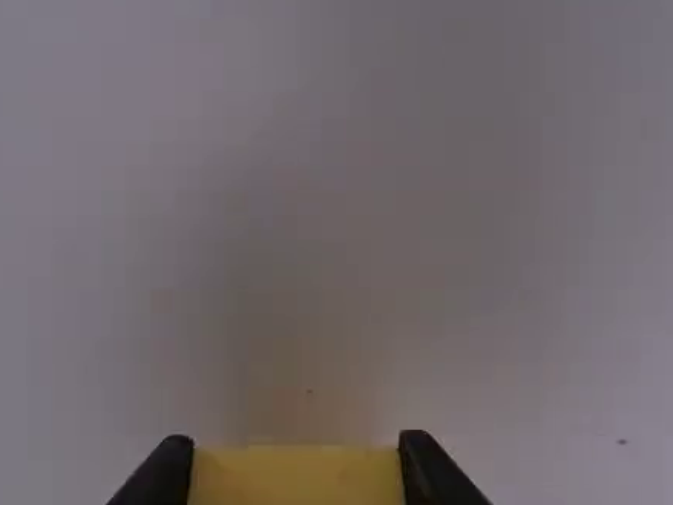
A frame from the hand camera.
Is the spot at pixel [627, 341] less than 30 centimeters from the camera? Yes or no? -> yes
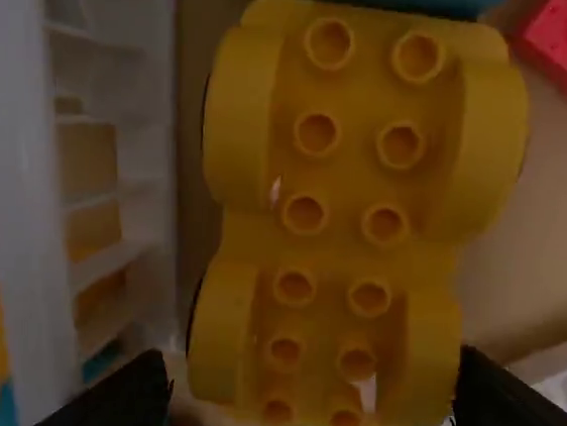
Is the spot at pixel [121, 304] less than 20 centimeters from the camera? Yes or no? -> yes
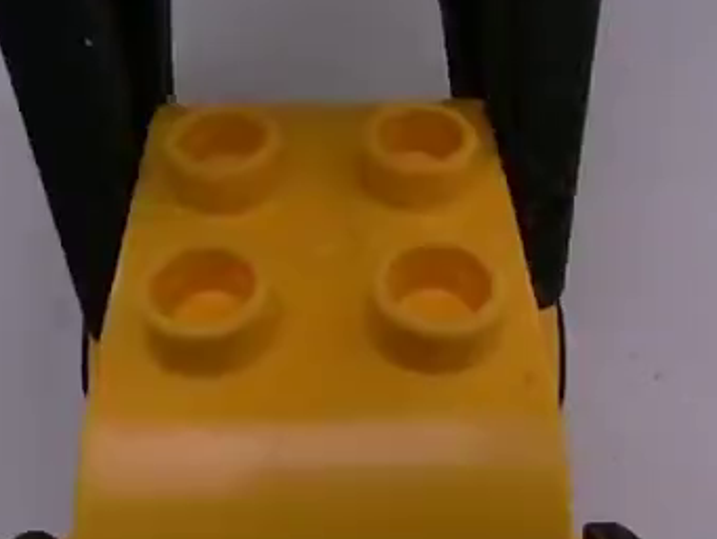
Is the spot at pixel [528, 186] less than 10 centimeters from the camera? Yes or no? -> yes
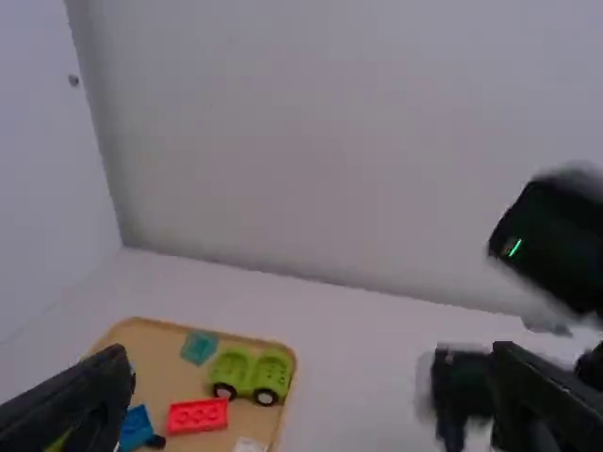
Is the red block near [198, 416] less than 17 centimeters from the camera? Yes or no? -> no
